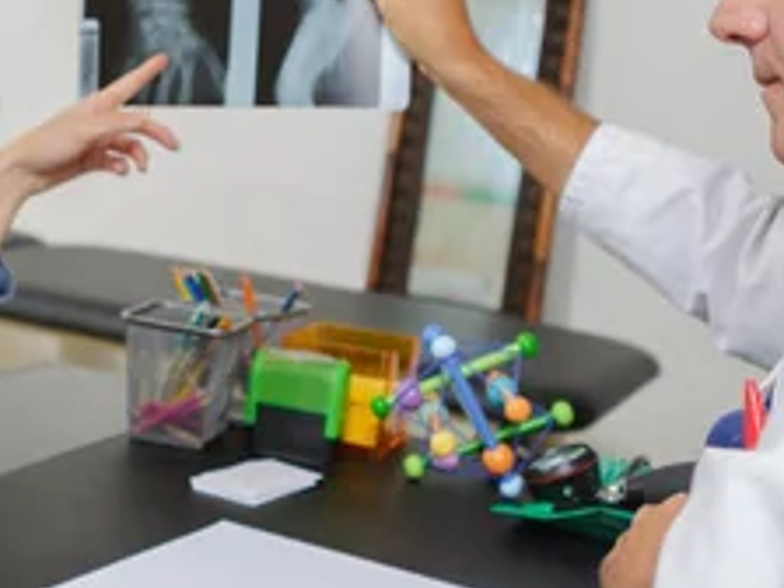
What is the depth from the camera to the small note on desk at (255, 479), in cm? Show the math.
Edge pixels: (190, 484), (322, 477)
Actual span across the view ~ 10.6 cm
Apparent span = sqrt((322 - 190)**2 + (484 - 477)**2) = 132 px
Focal length ~ 1660 px
Distance = focal length * actual span / apparent span = 1660 * 10.6 / 132 = 133.3 cm
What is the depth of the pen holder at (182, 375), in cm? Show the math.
Edge pixels: (190, 303), (190, 450)
Actual span across the view ~ 12.7 cm
Apparent span = 450 - 303 = 147 px
Distance = focal length * actual span / apparent span = 1660 * 12.7 / 147 = 143.4 cm
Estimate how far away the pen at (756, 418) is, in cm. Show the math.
Edge pixels: (755, 380), (754, 448)
Actual span across the view ~ 4.2 cm
Apparent span = sqrt((755 - 754)**2 + (448 - 380)**2) = 68 px
Distance = focal length * actual span / apparent span = 1660 * 4.2 / 68 = 102.5 cm
